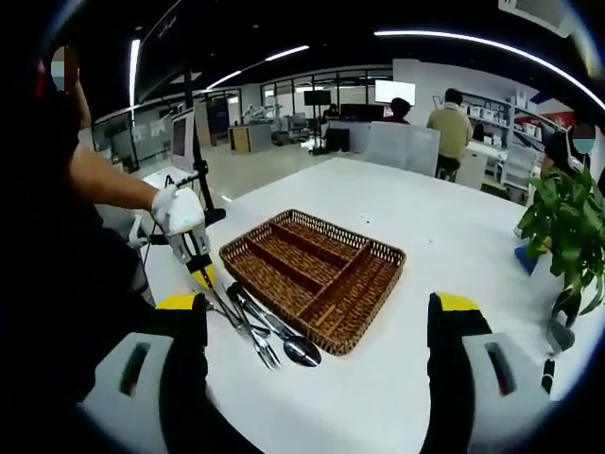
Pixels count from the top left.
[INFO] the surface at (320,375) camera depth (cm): 23
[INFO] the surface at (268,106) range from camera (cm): 545
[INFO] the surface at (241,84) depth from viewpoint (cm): 529
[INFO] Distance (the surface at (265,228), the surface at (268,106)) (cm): 603
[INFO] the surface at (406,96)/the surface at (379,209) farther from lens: surface at (406,96)
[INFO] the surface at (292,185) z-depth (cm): 86
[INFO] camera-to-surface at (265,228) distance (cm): 53
